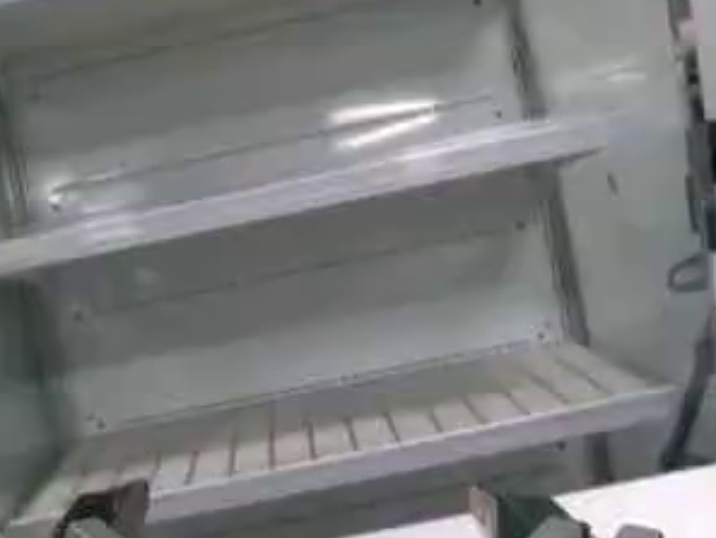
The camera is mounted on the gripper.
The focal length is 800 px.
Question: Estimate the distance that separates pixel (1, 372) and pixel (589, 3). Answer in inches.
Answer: Approximately 38.9 in.

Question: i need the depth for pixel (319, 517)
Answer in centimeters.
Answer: Approximately 140.6 cm.

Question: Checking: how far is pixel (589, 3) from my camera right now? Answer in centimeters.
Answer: Approximately 113.5 cm.

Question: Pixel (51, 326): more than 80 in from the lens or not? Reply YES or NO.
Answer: NO.

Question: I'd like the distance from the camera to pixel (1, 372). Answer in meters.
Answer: Approximately 1.139 m.

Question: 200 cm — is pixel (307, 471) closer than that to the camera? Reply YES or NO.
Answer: YES.

